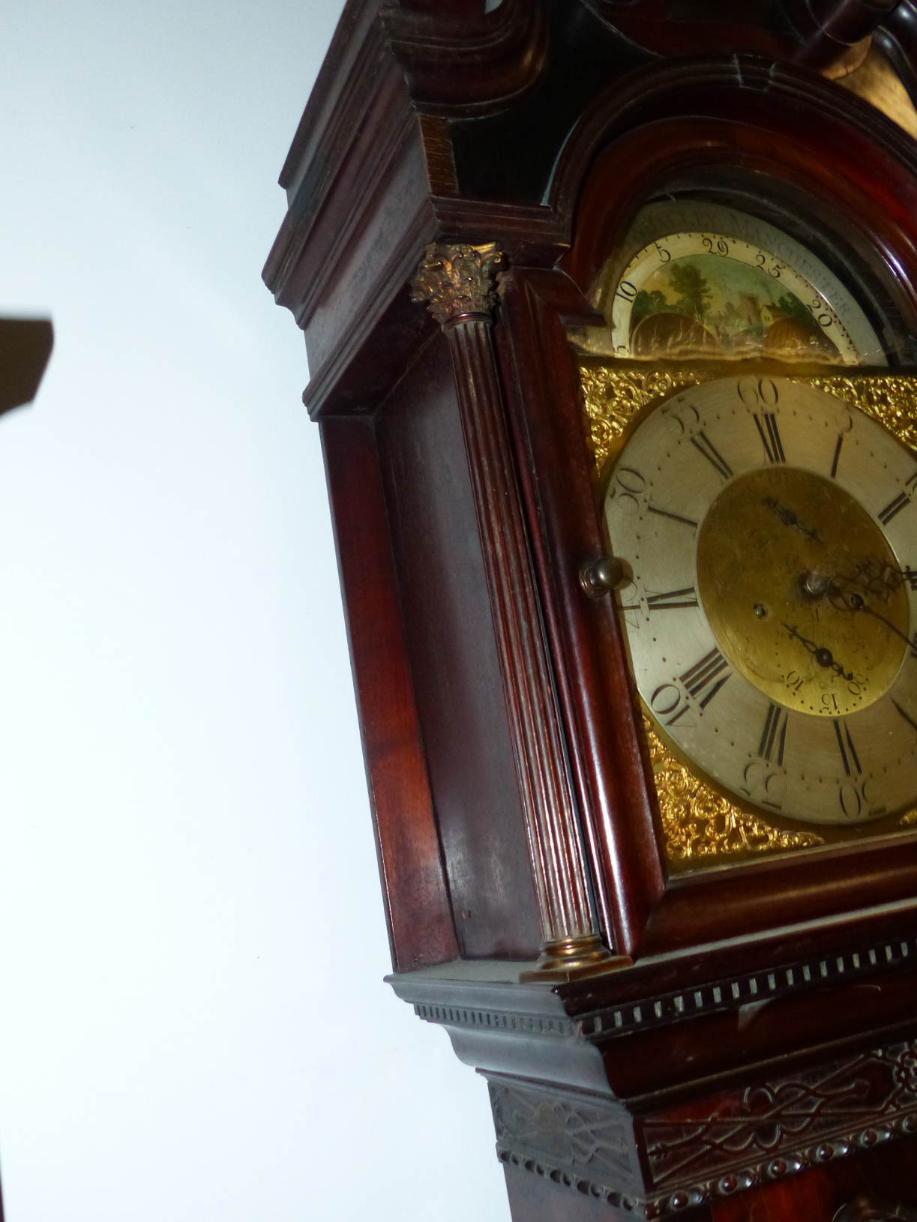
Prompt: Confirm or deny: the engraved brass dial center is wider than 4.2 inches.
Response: yes

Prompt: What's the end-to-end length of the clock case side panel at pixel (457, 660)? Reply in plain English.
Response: The length of the clock case side panel at pixel (457, 660) is about 16.2 inches.

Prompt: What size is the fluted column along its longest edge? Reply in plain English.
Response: At full length, the fluted column measures close to 17.7 inches.

